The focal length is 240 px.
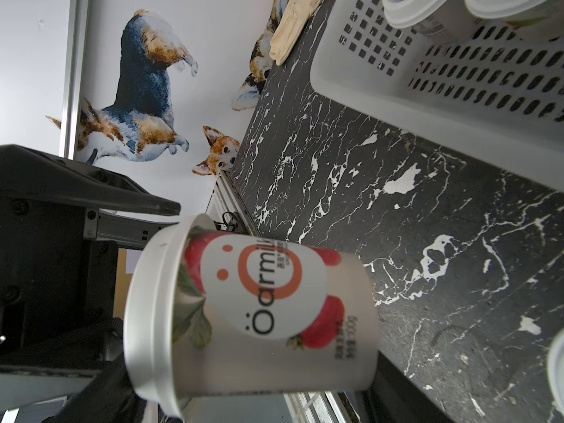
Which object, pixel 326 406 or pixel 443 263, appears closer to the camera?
pixel 443 263

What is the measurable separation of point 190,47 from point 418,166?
588mm

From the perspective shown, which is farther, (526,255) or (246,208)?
(246,208)

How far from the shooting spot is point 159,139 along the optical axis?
64.5 centimetres

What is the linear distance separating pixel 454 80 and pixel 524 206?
0.130 metres

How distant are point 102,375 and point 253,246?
0.190ft

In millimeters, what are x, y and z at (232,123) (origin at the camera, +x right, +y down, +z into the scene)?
(-154, -247, 701)

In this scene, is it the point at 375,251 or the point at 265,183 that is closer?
the point at 375,251

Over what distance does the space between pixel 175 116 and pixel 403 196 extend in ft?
1.984

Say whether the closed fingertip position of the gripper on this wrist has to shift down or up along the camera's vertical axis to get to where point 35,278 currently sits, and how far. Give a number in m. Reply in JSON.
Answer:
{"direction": "up", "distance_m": 0.020}

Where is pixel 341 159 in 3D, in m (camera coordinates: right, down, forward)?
(0.085, -0.072, 0.368)

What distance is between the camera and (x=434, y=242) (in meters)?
0.253

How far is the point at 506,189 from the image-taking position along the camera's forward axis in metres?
0.221

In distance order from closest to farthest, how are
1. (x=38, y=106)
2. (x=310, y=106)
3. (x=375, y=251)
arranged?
(x=375, y=251) < (x=310, y=106) < (x=38, y=106)

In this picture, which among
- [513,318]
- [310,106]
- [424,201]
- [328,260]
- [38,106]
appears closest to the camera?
[328,260]

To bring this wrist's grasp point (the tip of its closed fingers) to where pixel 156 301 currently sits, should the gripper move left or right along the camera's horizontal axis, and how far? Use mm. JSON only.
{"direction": "left", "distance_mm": 22}

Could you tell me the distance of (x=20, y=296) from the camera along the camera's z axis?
98 mm

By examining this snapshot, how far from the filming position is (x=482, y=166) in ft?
0.774

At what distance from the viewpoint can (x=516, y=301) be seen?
0.667ft

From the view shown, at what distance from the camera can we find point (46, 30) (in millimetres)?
456

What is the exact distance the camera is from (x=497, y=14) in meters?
0.181

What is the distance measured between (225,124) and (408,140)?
0.536 metres

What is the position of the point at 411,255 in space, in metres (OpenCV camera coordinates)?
(0.132, 0.043, 0.267)

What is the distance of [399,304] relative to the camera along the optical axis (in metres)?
0.266

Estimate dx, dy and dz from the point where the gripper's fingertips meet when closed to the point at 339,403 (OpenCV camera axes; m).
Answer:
(0.079, 0.165, 0.202)

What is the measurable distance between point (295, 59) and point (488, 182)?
17.15 inches

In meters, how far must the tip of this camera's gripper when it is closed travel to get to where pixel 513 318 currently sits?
0.215
